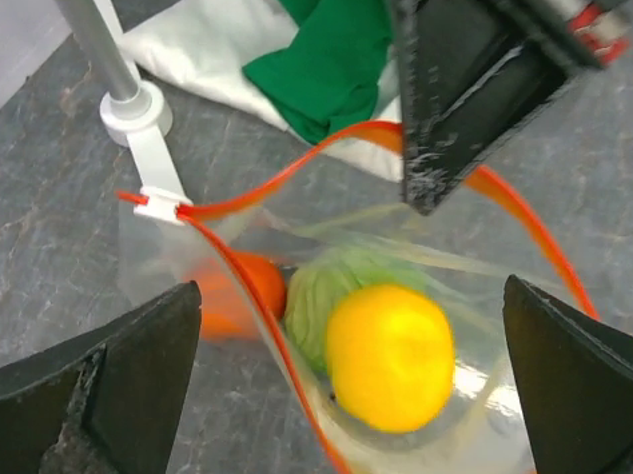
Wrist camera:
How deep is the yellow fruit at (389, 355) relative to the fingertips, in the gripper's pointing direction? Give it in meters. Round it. It's 0.03 meters.
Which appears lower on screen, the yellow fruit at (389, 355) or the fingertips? The yellow fruit at (389, 355) is lower in the photo.
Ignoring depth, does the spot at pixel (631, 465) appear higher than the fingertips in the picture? No.
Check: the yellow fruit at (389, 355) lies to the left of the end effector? No.
